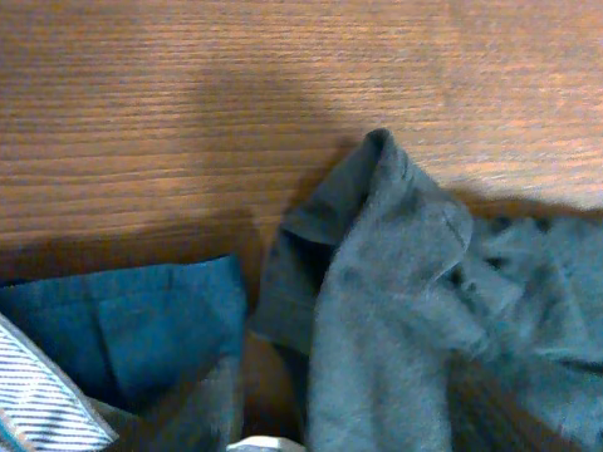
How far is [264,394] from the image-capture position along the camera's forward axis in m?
0.205

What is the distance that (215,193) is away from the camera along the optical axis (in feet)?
0.617

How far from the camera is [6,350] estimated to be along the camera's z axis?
13.9 centimetres

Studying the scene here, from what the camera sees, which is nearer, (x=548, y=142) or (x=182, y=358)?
(x=182, y=358)

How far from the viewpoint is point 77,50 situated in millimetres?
173

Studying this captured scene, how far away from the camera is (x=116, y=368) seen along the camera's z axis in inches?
6.82

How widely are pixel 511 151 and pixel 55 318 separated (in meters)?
0.222

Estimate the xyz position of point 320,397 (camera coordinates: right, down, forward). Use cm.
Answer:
(0.8, 6.6, 15.7)

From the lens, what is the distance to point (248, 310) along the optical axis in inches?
7.74

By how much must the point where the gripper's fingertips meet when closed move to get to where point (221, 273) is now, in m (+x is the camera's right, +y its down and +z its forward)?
(-0.042, -0.014, 0.081)

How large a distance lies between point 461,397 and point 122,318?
0.141 m

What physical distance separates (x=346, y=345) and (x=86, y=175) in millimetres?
129

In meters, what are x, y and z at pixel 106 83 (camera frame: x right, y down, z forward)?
(-0.080, -0.059, 0.176)

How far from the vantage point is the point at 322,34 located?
18.3cm

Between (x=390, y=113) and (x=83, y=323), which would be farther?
(x=390, y=113)

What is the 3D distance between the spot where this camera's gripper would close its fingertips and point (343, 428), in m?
0.085

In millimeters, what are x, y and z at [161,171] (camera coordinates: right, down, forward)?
(-60, -24, 184)

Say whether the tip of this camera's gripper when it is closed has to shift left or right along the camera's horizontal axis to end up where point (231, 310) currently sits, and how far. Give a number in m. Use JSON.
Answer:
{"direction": "left", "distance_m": 0.038}

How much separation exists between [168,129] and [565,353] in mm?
226

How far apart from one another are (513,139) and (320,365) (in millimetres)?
150

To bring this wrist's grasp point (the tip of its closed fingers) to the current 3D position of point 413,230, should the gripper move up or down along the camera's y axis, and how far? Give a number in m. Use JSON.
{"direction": "up", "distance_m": 0.032}

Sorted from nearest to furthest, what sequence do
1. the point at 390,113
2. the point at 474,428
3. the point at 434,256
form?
the point at 474,428 → the point at 434,256 → the point at 390,113

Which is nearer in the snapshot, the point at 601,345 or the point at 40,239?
the point at 40,239

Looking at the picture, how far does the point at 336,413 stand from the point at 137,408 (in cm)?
8.4

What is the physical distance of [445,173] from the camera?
200mm

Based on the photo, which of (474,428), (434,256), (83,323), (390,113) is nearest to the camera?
(474,428)

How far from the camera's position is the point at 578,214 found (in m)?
0.214
